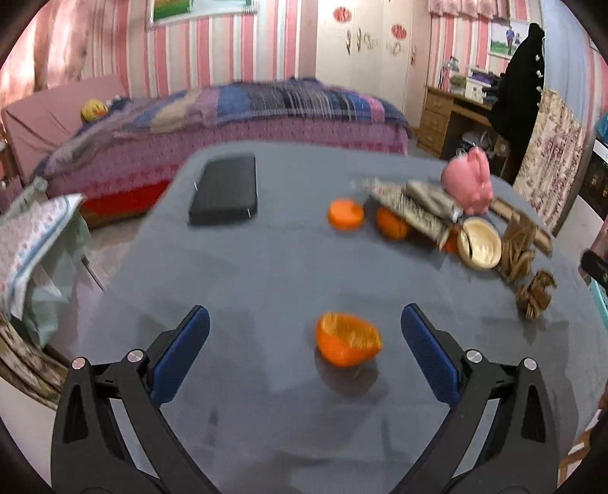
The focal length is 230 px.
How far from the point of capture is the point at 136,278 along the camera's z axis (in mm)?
183

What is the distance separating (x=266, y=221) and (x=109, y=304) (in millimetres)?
188

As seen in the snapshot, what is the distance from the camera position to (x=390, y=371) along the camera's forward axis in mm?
137

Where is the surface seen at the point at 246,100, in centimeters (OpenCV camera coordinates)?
(-26.6, -66.0, 93.1)

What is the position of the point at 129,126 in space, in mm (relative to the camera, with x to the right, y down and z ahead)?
(-799, -529, 758)

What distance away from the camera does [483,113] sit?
54.31 inches

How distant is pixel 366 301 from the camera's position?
182mm

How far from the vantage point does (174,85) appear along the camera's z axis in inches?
79.18

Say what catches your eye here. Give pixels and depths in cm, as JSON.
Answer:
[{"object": "grey-blue table", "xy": [266, 266], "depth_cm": 20.6}, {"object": "orange peel cup", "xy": [348, 339], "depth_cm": 13.3}, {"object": "pink piggy bank", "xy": [470, 179], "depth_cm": 26.2}]

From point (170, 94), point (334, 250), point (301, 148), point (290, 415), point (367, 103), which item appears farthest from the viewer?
point (170, 94)

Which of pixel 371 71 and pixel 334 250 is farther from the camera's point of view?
pixel 371 71

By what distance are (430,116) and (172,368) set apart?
8.834 feet

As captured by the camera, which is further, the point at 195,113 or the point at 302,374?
the point at 195,113

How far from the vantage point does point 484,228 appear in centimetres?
22.1

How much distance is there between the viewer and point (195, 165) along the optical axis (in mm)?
358

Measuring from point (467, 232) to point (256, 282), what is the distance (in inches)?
9.03

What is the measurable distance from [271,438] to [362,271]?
6.11 inches

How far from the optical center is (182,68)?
191.2cm
